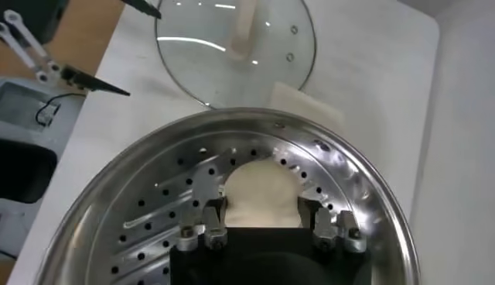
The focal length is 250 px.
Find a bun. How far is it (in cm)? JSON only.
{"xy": [261, 194], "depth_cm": 22.5}
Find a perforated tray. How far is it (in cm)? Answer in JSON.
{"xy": [166, 213], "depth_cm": 26.4}
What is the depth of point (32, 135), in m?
0.79
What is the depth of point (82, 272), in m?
0.24
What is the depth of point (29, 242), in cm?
34.4
